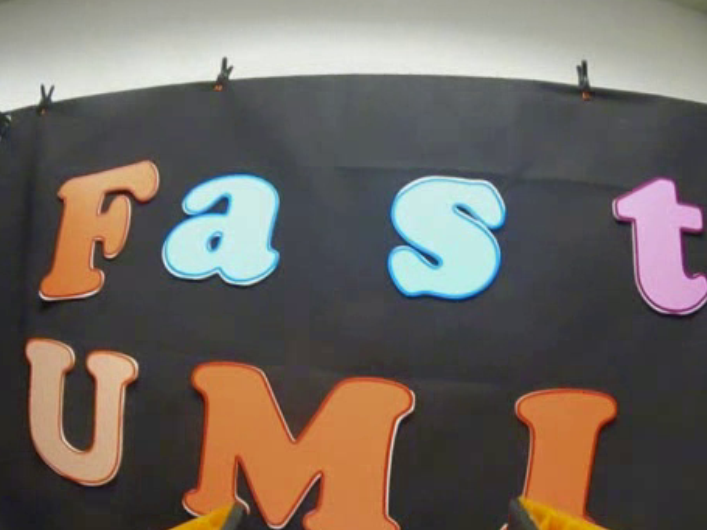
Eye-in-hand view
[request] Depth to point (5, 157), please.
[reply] Looks like 41.3 in.
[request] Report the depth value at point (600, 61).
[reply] Around 71.4 in.
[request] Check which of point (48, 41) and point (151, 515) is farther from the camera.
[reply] The farther one is point (48, 41).
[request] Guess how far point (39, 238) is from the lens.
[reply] 37.6 in.
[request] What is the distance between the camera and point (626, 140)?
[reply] The camera is 34.7 in from point (626, 140).
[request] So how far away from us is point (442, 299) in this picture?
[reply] Around 30.3 in.
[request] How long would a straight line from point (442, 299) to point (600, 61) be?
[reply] 68.5 in
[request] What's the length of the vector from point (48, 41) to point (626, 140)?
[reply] Straight line: 96.8 in.
